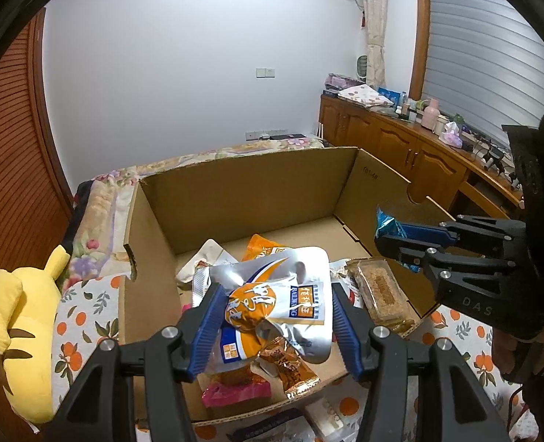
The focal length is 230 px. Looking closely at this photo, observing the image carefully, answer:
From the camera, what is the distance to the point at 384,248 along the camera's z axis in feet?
0.53

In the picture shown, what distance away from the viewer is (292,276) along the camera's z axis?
120mm

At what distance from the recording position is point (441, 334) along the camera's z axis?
202 millimetres

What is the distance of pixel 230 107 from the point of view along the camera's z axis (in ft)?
5.81

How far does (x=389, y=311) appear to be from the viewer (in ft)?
0.70

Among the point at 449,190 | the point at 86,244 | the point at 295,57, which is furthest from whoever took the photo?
the point at 295,57

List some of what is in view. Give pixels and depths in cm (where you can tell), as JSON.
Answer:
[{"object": "yellow plush toy", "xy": [22, 335]}, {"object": "bed", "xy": [106, 206], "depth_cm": 71.2}, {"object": "open cardboard box", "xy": [242, 191], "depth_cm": 28.3}]

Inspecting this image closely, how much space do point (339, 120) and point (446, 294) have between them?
2073 mm

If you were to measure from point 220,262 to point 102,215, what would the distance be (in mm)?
690

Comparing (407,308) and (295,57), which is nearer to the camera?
(407,308)

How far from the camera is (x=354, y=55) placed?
1.75m

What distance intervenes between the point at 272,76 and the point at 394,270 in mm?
1983

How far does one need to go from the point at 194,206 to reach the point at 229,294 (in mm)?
172

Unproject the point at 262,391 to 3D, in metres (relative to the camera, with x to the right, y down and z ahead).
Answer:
(-0.009, 0.148, 0.155)

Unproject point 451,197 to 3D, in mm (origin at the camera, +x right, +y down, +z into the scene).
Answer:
(1053, -149, 1016)

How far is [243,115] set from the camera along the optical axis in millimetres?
1861

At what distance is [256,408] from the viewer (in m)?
0.15

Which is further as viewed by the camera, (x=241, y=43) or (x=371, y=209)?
(x=241, y=43)
